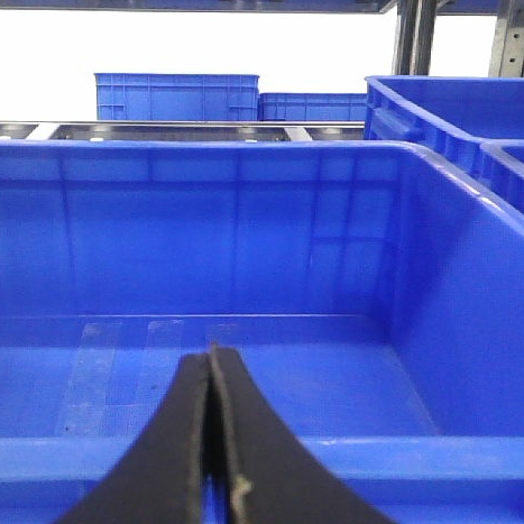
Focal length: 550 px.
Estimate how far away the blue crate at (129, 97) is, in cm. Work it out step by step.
True span ~ 36.7 cm
Edge pixels: (96, 96), (257, 98)
Span in the image = sqrt((257 - 96)**2 + (98 - 96)**2) = 161 px
Distance from the camera = focal length * true span / span in the image = 550 * 36.7 / 161 = 125.4 cm
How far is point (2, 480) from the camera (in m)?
0.150
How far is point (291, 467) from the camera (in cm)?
7.3
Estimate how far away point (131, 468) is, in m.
0.074
